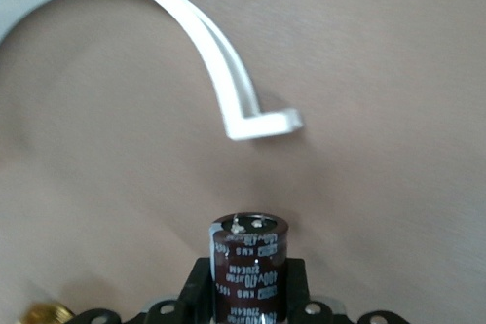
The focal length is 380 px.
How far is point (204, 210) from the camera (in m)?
0.184
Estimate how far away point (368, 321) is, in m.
0.110
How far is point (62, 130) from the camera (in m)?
0.190
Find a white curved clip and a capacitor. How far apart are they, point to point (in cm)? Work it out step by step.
White curved clip: pixel (181, 20), depth ≈ 15.1 cm
Capacitor: pixel (249, 281), depth ≈ 13.4 cm
Offset across the image ≈ 10.3 cm
Depth offset = 15.1 − 13.4 = 1.7 cm
Total distance = √(offset across the image² + depth offset²) = √(10.3² + 1.7²) = 10.4 cm
